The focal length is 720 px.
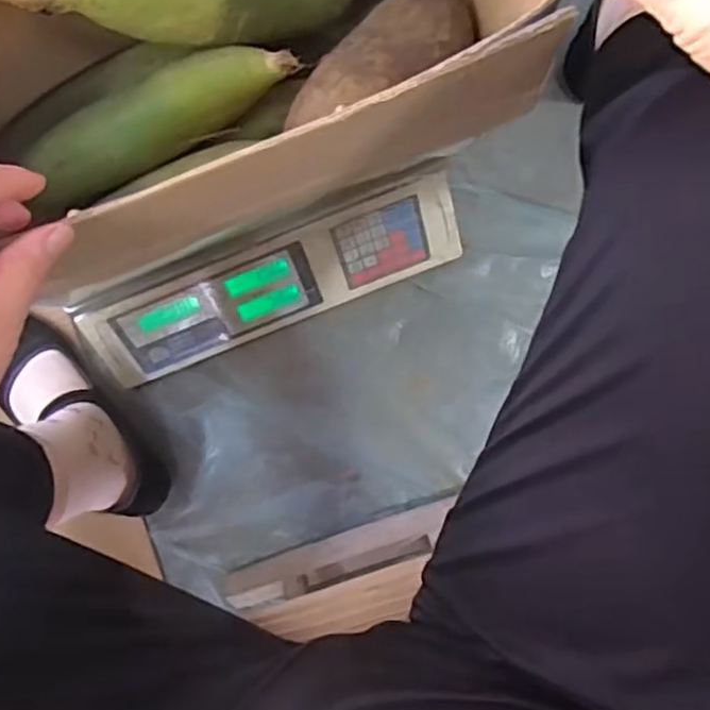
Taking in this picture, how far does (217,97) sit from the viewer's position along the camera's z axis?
0.45 metres

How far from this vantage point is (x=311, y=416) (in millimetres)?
680

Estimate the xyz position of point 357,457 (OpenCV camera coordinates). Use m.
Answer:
(0.002, 0.098, 0.688)

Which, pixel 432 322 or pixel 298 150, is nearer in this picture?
pixel 298 150

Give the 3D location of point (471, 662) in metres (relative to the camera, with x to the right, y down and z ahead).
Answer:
(0.055, 0.146, 0.346)

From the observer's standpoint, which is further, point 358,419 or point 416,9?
point 358,419

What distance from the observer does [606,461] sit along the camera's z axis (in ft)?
1.03

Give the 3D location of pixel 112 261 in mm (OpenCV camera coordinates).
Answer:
(-129, -49, 373)

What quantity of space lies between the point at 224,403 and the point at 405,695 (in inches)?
15.29

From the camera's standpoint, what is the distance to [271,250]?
0.60 m

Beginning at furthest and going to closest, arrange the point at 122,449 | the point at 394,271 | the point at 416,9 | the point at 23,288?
1. the point at 394,271
2. the point at 122,449
3. the point at 416,9
4. the point at 23,288

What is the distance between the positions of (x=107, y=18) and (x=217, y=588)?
502 millimetres

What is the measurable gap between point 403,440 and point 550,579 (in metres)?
0.35

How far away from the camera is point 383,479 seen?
2.287 feet

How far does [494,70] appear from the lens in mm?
327

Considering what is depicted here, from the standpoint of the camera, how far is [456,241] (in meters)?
0.65

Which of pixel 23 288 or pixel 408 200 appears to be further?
pixel 408 200

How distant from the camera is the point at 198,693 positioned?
362 millimetres

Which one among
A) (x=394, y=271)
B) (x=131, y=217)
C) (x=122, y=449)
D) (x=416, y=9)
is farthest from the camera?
(x=394, y=271)

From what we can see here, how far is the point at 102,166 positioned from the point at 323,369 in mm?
288

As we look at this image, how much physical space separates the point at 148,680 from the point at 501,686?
0.18m

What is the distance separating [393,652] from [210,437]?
36.4 centimetres

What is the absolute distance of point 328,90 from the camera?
17.31 inches
